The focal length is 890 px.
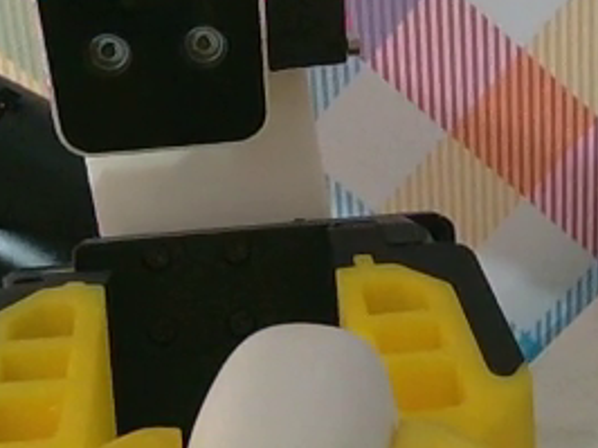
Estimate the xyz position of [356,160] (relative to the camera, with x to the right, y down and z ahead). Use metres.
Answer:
(0.046, -0.052, 0.714)

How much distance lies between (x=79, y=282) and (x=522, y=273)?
629 mm

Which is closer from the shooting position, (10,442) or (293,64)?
(10,442)

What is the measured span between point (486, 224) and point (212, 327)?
58.5 centimetres

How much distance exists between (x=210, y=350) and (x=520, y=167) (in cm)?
58.3

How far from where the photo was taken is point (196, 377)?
181mm

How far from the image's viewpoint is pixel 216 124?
0.171m

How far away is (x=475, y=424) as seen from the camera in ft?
0.402

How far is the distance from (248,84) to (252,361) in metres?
0.087

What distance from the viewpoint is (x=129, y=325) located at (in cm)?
18.0

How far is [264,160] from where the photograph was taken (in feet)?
0.617

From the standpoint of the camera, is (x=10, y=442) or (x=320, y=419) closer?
(x=320, y=419)

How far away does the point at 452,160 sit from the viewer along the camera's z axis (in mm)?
719

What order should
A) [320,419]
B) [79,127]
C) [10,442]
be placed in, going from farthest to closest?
1. [79,127]
2. [10,442]
3. [320,419]

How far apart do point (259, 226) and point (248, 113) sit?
0.026 m

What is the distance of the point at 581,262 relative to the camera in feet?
2.483

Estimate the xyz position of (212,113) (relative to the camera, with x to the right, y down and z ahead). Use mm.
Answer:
(-17, -21, 170)

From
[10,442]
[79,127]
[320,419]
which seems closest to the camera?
[320,419]

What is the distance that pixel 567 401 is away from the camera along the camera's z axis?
654 millimetres

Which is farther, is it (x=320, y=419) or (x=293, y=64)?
(x=293, y=64)

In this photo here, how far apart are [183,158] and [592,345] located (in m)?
0.555

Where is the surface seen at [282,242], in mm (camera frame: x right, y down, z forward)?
(-4, 3, 182)

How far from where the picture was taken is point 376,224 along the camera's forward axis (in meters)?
0.192
